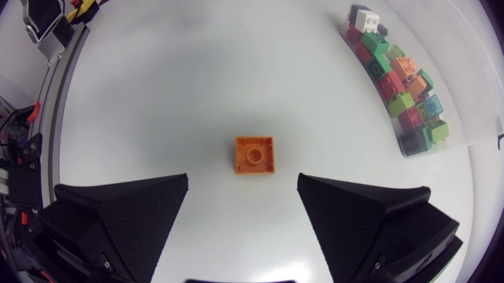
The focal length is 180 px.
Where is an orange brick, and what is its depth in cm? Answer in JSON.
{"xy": [254, 162], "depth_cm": 14.4}
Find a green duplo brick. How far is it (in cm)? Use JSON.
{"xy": [379, 67], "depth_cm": 18.4}
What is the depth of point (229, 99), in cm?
18.7
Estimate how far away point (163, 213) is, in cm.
7.3
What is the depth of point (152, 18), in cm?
24.0
